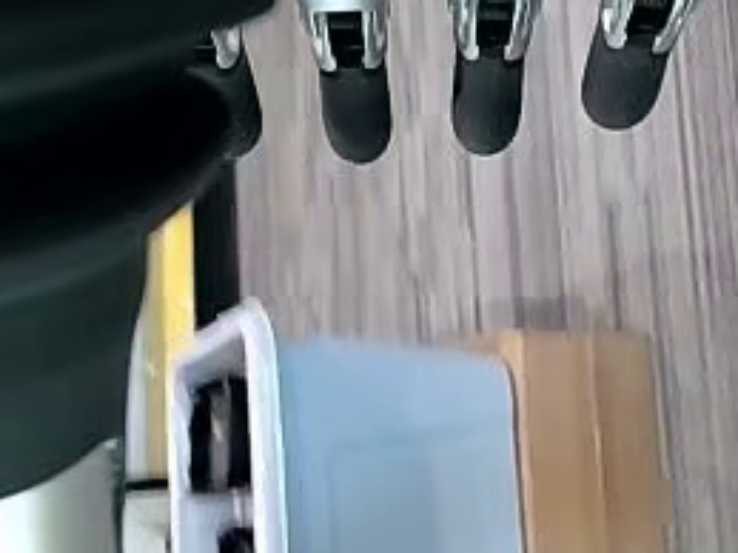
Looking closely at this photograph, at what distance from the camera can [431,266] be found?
1272 millimetres

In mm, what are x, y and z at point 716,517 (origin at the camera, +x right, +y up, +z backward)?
(323, -224, -804)

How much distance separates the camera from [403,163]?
1342 millimetres

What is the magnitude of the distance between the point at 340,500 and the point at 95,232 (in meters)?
0.70

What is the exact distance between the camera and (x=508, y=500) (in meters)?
0.82

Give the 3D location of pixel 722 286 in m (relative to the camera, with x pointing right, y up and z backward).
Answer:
(0.325, -0.009, -0.798)

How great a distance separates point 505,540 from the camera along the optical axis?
80.8cm

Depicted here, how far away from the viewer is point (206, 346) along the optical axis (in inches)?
33.31

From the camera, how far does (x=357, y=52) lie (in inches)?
6.47

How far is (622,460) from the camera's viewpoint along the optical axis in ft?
2.80

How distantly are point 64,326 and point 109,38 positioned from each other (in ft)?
0.07

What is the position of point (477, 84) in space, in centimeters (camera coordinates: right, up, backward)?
(2.2, 3.8, -17.6)

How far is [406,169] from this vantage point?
4.374ft

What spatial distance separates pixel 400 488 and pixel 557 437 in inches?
6.47

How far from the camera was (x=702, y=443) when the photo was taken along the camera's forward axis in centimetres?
81.9

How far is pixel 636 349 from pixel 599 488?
0.14 metres

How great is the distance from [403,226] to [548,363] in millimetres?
549

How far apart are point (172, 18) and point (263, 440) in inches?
26.25
